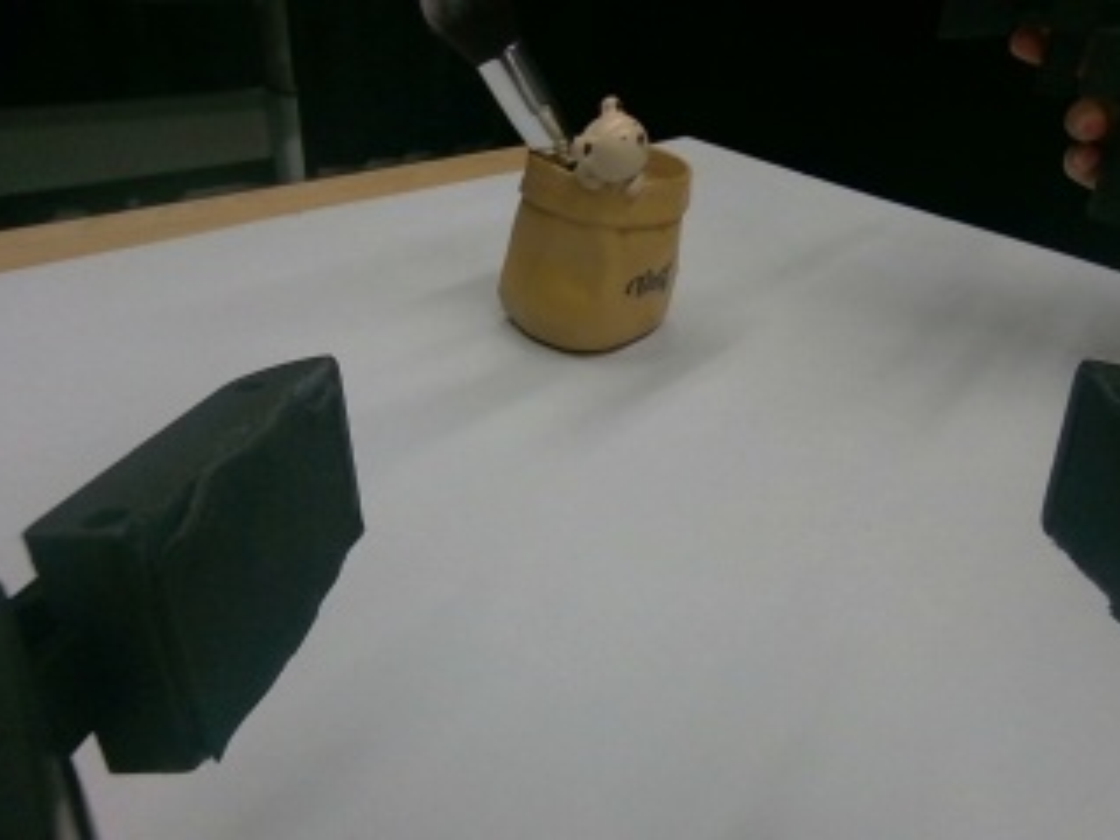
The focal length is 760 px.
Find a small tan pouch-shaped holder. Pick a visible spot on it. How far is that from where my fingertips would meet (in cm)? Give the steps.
Where the fingertips would meet: at (715, 434), depth: about 11.2 cm
Small tan pouch-shaped holder: at (593, 239), depth: about 31.7 cm
Ahead = object depth - fingertip depth = 31.7 - 11.2 = 20.5 cm
Right of the fingertips: about -3.3 cm
Down from the fingertips: about -7.7 cm
Total distance = sqrt(ahead^2 + right^2 + down^2) = sqrt(20.5^2 + (-3.3)^2 + (-7.7)^2) = 22.1 cm
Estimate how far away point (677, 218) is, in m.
0.337
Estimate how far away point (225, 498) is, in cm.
6.5
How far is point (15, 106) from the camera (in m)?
1.309
